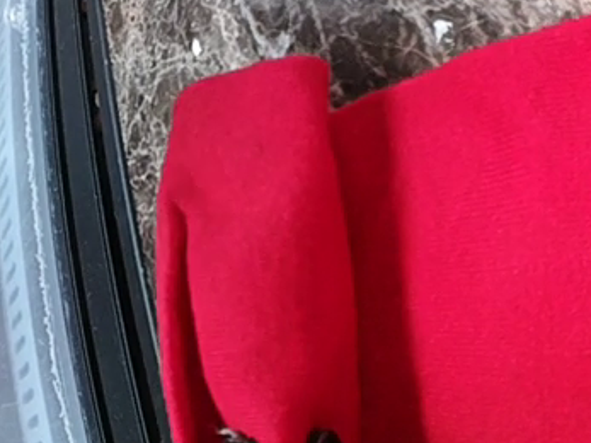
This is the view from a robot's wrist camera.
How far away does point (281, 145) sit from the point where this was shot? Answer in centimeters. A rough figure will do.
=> 8 cm
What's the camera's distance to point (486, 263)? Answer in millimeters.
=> 72 mm
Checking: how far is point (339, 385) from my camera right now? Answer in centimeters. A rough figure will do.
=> 8 cm
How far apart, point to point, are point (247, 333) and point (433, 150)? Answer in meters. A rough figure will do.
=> 0.04 m
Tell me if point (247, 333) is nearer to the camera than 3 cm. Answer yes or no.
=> no
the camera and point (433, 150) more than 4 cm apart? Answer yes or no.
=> yes
